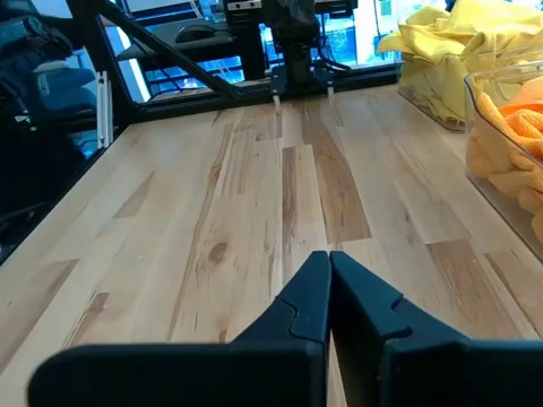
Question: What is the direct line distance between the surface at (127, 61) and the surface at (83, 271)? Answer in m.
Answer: roughly 0.570 metres

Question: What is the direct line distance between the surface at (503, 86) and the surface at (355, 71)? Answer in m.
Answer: roughly 0.407 metres

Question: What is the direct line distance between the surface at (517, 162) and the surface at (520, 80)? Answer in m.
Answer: roughly 0.152 metres

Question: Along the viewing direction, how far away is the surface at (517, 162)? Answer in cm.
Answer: The surface at (517, 162) sits about 29.1 centimetres away.

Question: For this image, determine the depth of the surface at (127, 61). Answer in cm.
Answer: I'd say 80.7 centimetres.

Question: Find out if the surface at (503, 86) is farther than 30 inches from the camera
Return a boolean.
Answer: false

